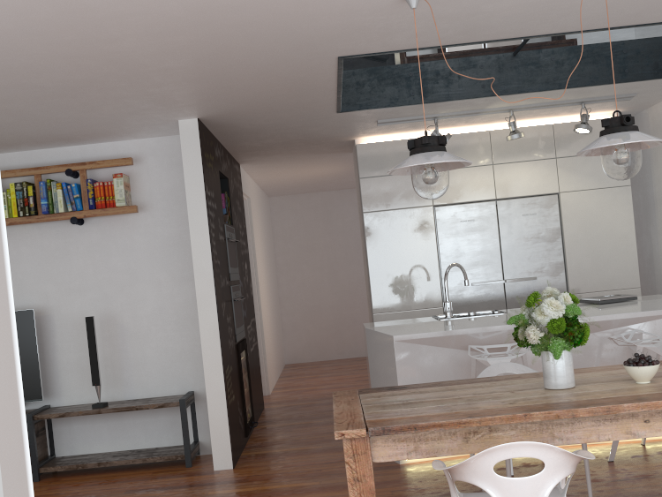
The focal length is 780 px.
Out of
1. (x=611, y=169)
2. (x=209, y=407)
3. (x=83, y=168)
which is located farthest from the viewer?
(x=83, y=168)

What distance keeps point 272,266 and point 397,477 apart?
6.37 metres

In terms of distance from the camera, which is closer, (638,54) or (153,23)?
(153,23)

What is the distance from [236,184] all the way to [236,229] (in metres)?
0.55

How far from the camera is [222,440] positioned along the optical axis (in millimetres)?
5510

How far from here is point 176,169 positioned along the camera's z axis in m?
6.11

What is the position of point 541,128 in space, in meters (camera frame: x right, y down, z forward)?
(1.88, -1.07, 7.08)

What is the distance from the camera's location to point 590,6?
3.93 meters

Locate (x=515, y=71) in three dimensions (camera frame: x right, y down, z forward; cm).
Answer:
(136, -130, 587)

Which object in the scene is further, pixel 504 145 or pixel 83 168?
pixel 504 145

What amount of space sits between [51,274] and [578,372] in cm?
411

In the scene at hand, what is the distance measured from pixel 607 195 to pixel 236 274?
3374 millimetres

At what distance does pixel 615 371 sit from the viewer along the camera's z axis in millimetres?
3709

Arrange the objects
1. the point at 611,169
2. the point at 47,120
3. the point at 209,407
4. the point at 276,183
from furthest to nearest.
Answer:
the point at 276,183
the point at 209,407
the point at 47,120
the point at 611,169

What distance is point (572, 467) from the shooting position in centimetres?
270

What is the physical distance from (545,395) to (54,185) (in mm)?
4160

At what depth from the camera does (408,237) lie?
7.06 metres

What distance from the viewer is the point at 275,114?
572 cm

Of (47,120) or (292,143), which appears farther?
(292,143)

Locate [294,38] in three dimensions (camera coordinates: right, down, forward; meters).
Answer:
(-0.18, -1.04, 3.93)

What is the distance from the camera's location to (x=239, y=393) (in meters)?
6.21

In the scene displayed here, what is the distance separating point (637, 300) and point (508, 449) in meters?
3.47

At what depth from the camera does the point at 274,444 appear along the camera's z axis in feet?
20.3
